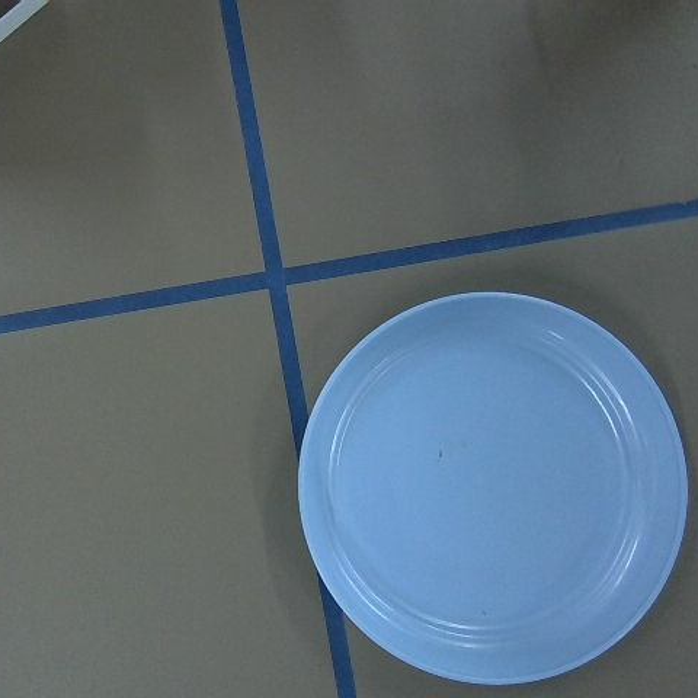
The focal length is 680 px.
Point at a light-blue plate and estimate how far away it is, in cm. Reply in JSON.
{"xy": [493, 487], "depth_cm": 37.9}
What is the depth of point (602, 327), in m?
0.39
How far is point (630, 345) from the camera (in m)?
0.39
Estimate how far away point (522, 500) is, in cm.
37.8
